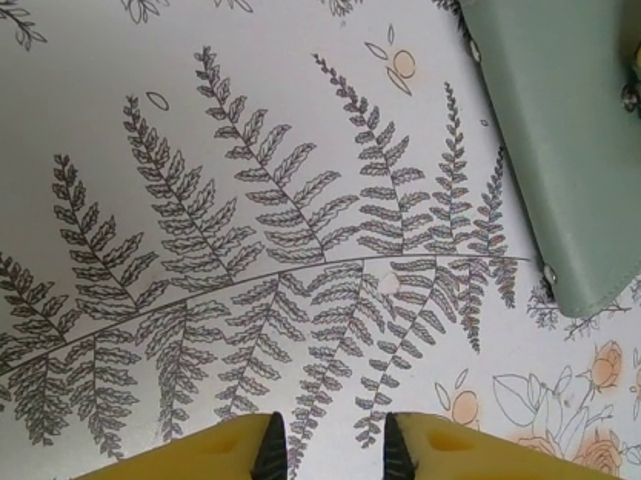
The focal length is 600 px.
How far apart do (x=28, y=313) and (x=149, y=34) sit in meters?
0.059

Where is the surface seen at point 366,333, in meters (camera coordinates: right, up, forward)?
(0.012, -0.024, 0.156)

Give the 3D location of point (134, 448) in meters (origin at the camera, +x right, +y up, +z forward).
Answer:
(-0.038, -0.043, 0.124)

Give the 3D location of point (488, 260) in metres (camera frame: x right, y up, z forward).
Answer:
(0.050, -0.006, 0.179)

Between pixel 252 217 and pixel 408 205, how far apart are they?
0.046 metres

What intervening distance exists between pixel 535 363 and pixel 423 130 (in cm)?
8.7

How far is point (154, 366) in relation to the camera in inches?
4.94

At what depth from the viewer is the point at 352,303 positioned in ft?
0.501

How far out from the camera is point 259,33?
134 mm

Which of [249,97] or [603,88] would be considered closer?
[249,97]

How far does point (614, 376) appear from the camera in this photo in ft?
0.720

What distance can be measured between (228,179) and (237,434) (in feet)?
0.212

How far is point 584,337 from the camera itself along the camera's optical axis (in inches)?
8.20

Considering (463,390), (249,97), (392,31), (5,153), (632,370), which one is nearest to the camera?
(5,153)

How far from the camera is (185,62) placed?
0.125 metres

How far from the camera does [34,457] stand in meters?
0.114

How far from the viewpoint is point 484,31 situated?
16.1 cm

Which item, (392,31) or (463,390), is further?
(463,390)

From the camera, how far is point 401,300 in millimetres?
161

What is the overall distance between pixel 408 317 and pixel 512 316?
0.043 meters

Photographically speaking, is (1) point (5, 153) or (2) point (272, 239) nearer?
(1) point (5, 153)

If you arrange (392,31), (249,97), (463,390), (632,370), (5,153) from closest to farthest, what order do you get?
1. (5,153)
2. (249,97)
3. (392,31)
4. (463,390)
5. (632,370)

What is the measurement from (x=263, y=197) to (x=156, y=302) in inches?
1.31
